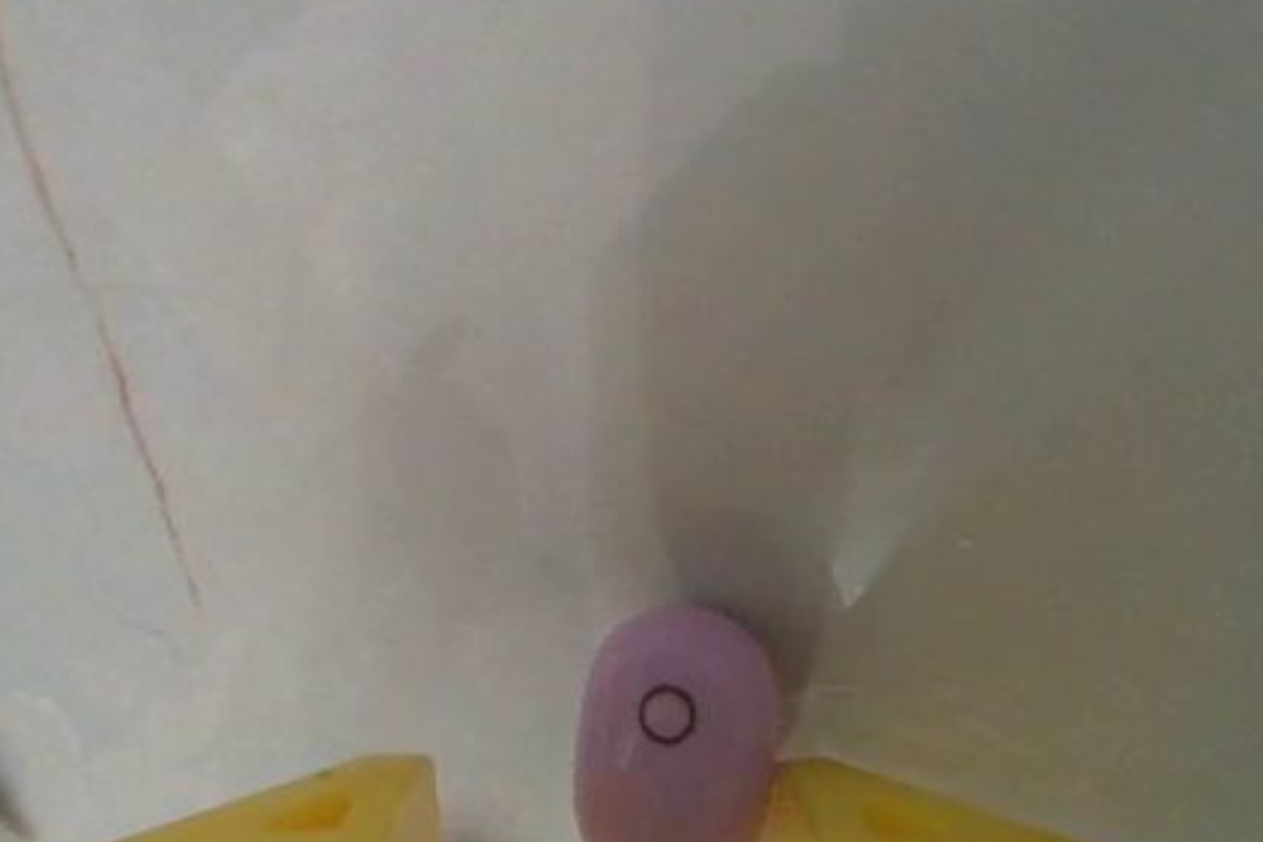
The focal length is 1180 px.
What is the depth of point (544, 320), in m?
0.09
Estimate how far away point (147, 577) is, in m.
0.12
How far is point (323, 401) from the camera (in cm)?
10.2
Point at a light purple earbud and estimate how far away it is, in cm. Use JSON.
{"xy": [676, 747], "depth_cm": 8.5}
